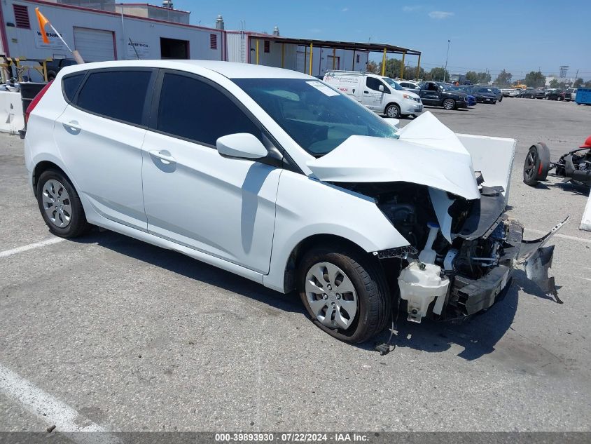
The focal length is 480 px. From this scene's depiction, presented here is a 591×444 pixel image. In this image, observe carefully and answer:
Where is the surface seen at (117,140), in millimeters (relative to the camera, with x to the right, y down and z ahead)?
(-1536, -703, 4132)

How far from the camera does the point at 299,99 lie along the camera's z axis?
4043 millimetres

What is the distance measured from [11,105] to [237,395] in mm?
12451

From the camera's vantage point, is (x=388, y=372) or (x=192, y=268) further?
(x=192, y=268)

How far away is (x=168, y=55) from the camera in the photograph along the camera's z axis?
34.4 meters

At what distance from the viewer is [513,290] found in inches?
172

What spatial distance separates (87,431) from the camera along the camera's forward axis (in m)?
2.50

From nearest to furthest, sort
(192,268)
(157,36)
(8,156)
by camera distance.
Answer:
(192,268) → (8,156) → (157,36)

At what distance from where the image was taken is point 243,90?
3.64 meters

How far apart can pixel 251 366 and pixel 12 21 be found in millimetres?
26304

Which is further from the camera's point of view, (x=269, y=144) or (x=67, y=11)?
(x=67, y=11)

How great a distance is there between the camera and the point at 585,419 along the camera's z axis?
108 inches

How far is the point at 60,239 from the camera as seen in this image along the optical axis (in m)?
5.05

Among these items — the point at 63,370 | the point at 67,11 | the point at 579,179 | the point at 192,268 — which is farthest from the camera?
the point at 67,11

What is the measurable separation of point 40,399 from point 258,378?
4.08 feet

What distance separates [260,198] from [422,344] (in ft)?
5.11

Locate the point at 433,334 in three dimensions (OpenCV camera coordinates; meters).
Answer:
(1.03, 0.84, 3.57)

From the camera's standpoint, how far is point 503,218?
3812 millimetres

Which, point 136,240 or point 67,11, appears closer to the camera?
point 136,240

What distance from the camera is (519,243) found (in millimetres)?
3812

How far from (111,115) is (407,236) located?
2.82 m

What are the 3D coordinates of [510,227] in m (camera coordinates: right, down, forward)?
(1.83, 0.05, 4.06)

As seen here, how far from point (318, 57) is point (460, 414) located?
47.3 metres
